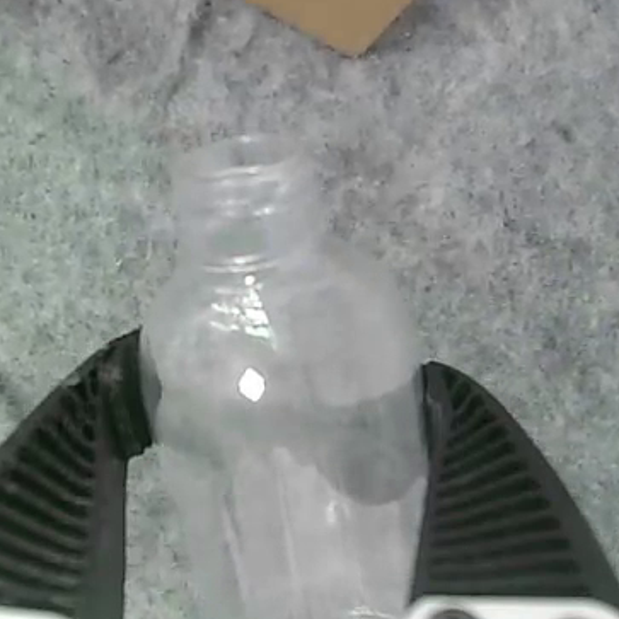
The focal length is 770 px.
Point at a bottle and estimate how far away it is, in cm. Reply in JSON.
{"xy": [278, 350], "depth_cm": 12.8}
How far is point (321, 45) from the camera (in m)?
0.180
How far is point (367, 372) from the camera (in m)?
0.131
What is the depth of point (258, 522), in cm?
13.2
